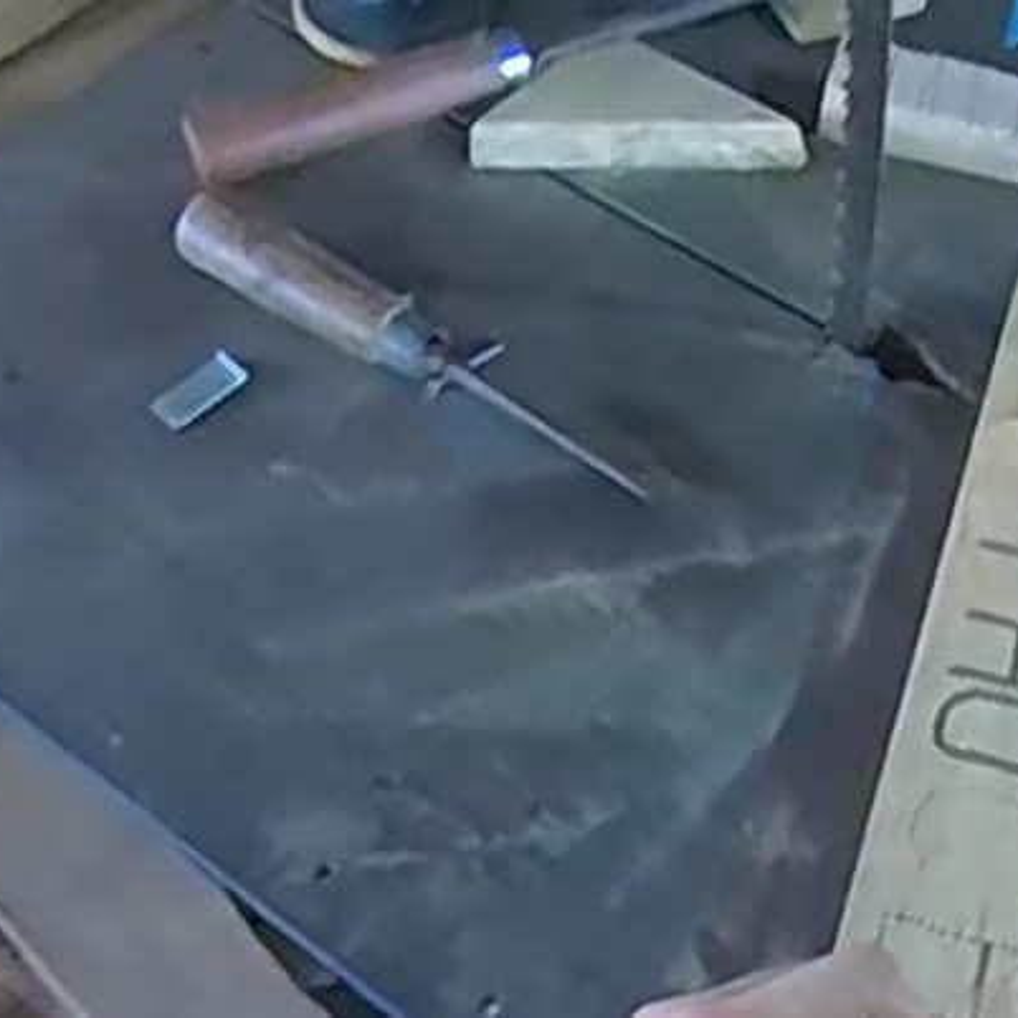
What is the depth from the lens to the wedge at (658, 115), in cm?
72.3
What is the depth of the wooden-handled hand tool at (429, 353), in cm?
63.5
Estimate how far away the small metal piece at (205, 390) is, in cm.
62.6
